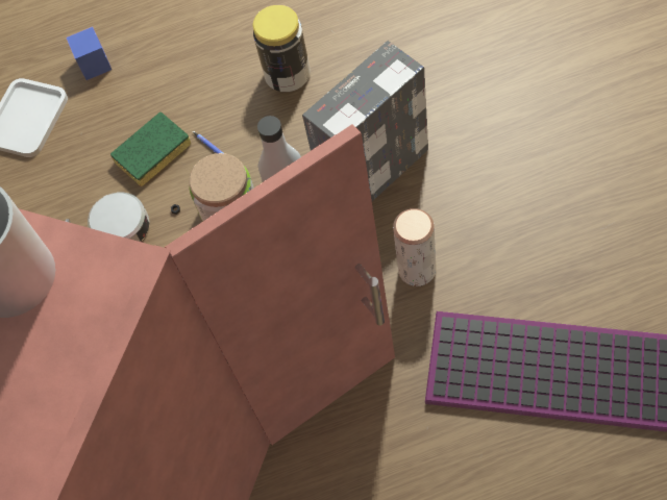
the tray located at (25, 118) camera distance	1.70 m
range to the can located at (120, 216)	1.56 m
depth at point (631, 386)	1.38 m
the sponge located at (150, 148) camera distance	1.62 m
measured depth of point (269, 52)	1.58 m
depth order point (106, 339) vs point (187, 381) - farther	point (187, 381)
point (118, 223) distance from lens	1.55 m
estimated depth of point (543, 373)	1.40 m
